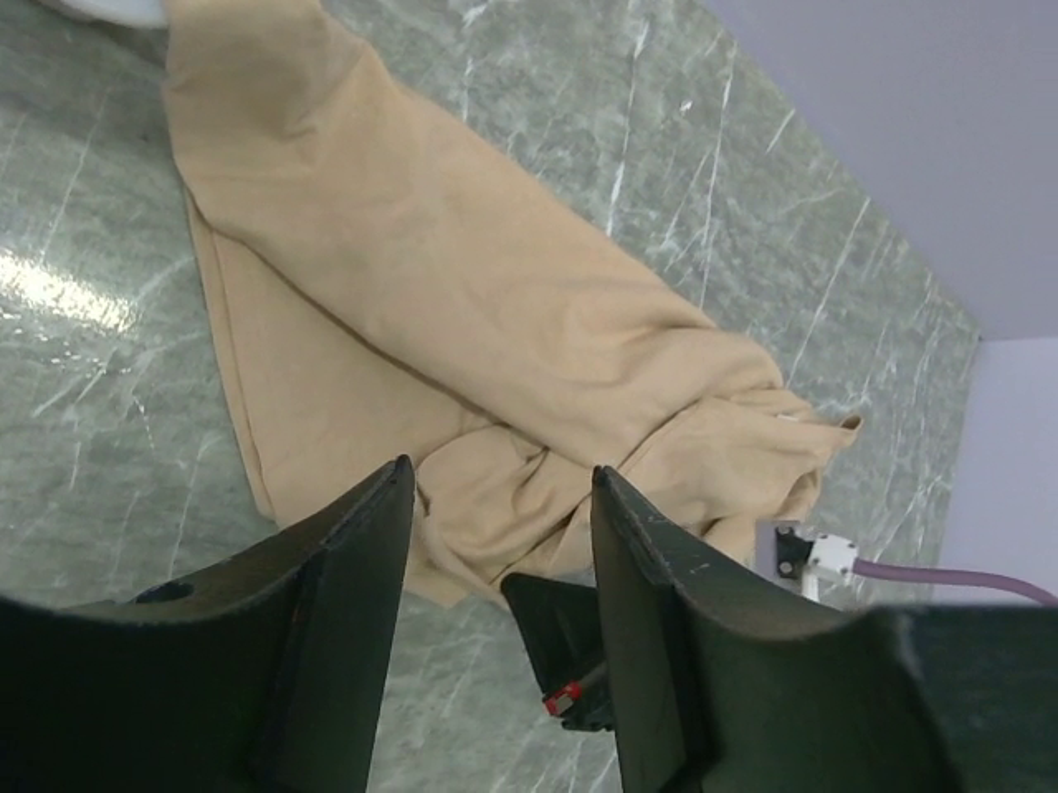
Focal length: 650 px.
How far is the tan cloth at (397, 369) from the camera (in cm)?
39.0
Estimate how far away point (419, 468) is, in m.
0.364
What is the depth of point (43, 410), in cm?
26.9
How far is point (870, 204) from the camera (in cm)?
66.6
